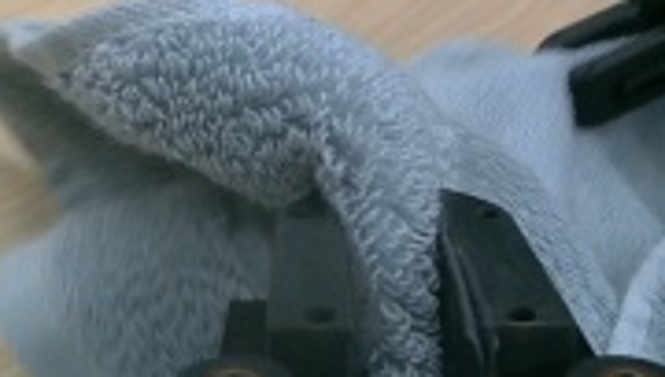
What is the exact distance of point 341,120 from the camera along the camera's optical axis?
136 mm

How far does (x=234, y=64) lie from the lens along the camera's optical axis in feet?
0.475

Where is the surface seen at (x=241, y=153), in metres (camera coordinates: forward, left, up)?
(0.146, 0.017, 0.006)

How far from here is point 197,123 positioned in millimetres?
151

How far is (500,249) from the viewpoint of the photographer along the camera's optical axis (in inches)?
3.69

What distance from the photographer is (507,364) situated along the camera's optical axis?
0.078m

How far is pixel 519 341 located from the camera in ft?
0.255

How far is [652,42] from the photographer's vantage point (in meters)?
0.272

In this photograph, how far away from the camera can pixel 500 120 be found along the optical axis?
0.263m

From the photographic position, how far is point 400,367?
0.104 metres
